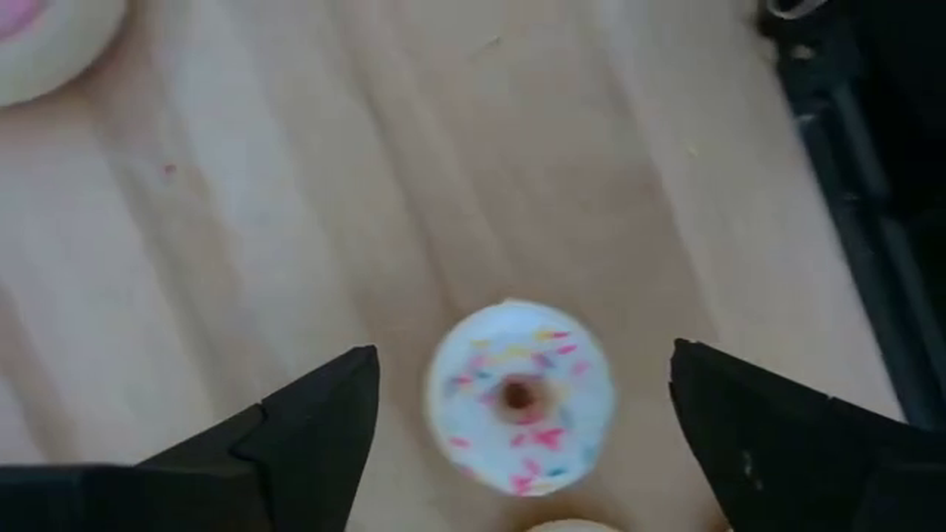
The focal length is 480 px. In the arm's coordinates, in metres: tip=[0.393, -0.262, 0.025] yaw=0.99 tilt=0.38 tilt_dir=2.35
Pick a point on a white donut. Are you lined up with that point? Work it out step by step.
White donut: pixel (521, 396)
Going straight down, the gripper lands at: (509, 343)
Error right in the picture ~ 0.003 m
Error up in the picture ~ -0.014 m
Picture right, in the arm's axes = (cos(yaw), sin(yaw)) = (cos(0.99), sin(0.99)) = (0.549, 0.836)
Picture up, in the arm's axes = (-sin(yaw), cos(yaw)) = (-0.836, 0.549)
Move = error right * picture right + error up * picture up = 0.003 * (0.549, 0.836) + (-0.014) * (-0.836, 0.549) = (0.013, -0.005) m
Goal = tip + move = (0.393, -0.262) + (0.013, -0.005) = (0.406, -0.267) m
Length of the move = sqrt(0.013**2 + (-0.005)**2) = 0.014 m
Lined up (within 0.02 m)? 0.014 < 0.02, so yes
